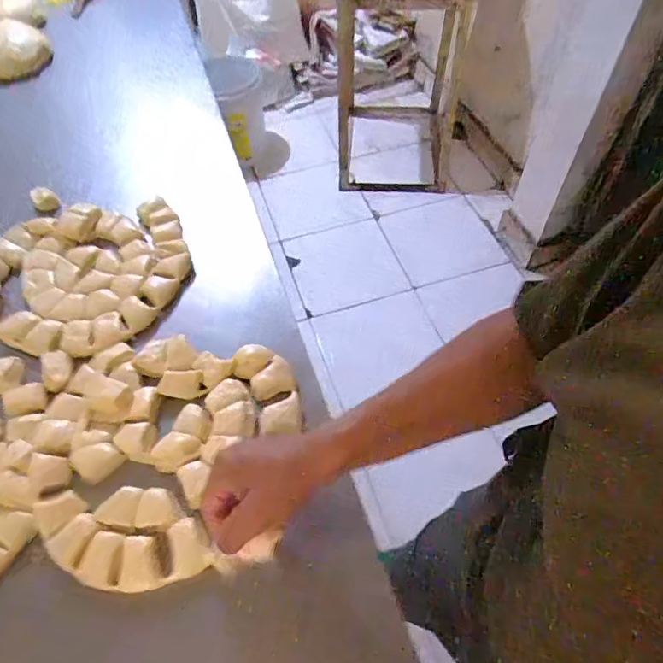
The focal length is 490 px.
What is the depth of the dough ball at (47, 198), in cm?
83.2
